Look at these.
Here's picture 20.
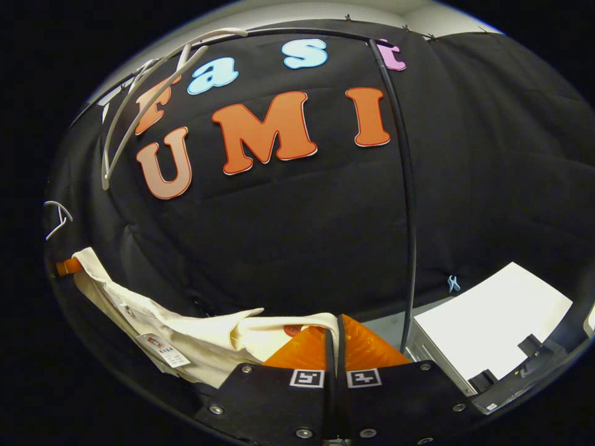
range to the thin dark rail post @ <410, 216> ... 32.9 cm
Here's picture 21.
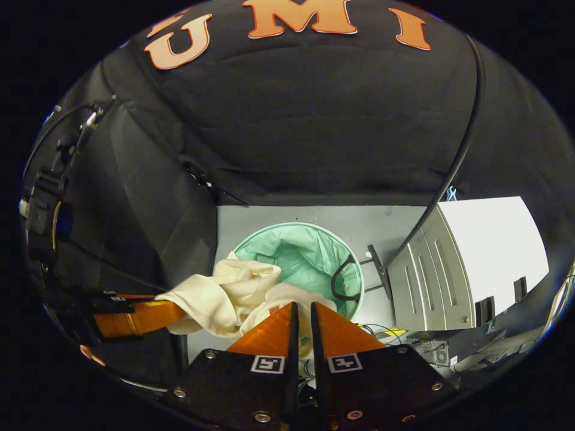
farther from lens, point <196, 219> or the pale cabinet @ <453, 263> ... point <196, 219>
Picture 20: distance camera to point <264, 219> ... 85.8 cm
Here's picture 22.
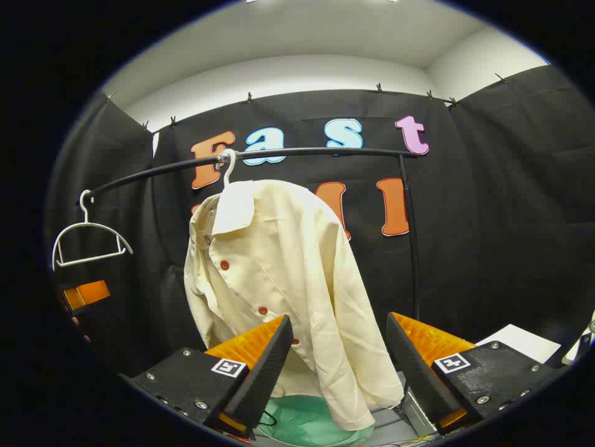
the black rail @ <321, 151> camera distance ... 40.8 cm
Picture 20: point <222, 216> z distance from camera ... 84.3 cm
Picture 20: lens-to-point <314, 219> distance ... 86.1 cm
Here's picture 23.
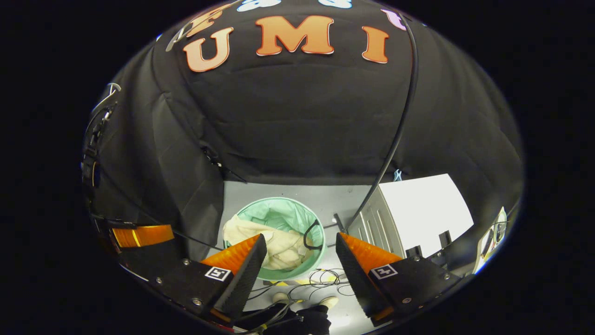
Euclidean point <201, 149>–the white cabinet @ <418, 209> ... 148.6 cm
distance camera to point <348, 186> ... 137.6 cm
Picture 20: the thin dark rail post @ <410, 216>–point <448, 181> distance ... 70.7 cm
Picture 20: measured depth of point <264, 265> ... 95.2 cm
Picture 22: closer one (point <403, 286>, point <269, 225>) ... point <269, 225>
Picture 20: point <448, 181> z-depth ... 74.5 cm
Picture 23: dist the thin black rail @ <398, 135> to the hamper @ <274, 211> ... 73.8 cm
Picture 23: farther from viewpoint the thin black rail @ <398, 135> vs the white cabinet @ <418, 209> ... the white cabinet
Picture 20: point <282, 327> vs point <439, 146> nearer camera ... point <282, 327>
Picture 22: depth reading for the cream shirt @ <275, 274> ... 30.9 cm
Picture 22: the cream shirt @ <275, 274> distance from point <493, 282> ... 138.3 cm
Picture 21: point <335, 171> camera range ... 98.1 cm
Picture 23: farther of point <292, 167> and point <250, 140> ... point <292, 167>
